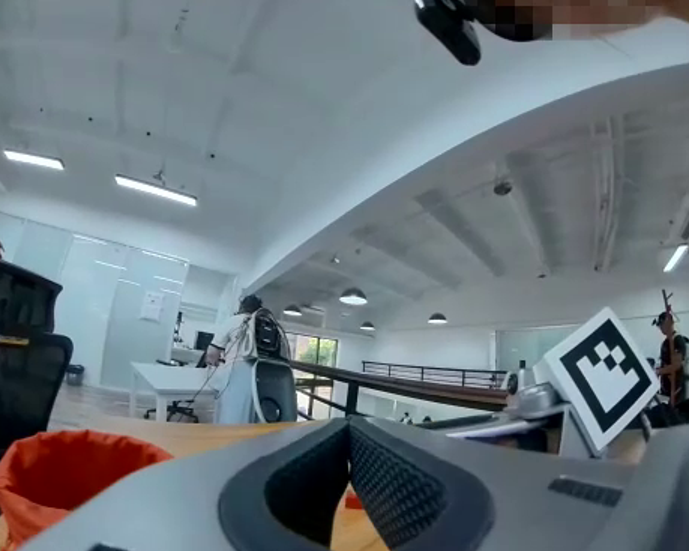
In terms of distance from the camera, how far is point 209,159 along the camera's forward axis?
3.080 metres

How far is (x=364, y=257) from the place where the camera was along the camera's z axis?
16.807 feet

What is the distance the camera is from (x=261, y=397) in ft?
3.845

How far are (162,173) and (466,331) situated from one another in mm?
6762

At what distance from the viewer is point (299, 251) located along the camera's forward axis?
244.1 centimetres

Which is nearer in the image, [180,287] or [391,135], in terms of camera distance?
[391,135]

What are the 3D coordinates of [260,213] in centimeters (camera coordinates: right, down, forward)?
(-160.8, -121.2, 422.9)

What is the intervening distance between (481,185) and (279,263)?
9.434 ft

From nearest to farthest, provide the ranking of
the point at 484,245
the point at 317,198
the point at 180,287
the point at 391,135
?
the point at 391,135
the point at 317,198
the point at 180,287
the point at 484,245

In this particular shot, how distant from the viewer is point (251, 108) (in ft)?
7.924

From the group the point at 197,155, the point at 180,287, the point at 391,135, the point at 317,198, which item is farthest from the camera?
the point at 180,287

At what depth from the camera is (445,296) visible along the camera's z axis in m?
6.058

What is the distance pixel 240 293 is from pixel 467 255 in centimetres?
465.1

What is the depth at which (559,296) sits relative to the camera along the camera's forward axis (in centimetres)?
395.1

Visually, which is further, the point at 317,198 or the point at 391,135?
the point at 317,198

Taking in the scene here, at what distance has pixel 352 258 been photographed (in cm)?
525.2

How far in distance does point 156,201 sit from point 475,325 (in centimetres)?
742.7

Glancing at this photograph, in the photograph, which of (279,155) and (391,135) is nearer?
(391,135)

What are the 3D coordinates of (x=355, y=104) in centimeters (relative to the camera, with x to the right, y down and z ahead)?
(10.8, -191.8, 226.9)

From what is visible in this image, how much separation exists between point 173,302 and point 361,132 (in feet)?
12.350

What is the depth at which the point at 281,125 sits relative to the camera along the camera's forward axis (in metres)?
2.664

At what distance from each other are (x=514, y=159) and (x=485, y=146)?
2.002m

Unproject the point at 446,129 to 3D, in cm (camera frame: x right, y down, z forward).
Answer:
(56.1, -83.6, 112.6)
